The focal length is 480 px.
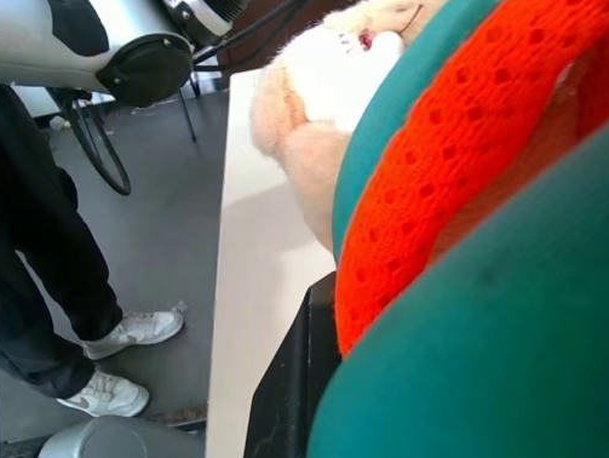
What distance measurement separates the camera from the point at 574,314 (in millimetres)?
45

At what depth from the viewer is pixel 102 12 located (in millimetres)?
296

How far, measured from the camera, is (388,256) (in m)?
0.060

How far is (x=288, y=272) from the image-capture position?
36.0 cm

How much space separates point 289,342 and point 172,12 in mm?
292

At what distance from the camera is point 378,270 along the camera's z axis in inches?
2.40

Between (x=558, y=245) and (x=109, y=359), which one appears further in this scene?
(x=109, y=359)

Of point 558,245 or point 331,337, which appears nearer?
point 558,245

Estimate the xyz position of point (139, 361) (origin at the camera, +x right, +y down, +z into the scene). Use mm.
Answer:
(-347, 280, 1012)

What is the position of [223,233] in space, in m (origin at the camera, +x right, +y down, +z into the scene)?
(-0.068, 0.004, 0.408)

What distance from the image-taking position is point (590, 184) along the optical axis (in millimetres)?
47

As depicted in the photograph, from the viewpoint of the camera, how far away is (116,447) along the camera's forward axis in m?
0.381

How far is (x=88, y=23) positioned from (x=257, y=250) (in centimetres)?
19.0

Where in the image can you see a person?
(17, 255)

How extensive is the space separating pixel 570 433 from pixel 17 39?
309mm

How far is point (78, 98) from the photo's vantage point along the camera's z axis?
1.055 ft

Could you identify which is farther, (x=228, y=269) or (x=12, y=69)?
(x=228, y=269)

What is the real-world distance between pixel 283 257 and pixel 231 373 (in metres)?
0.100
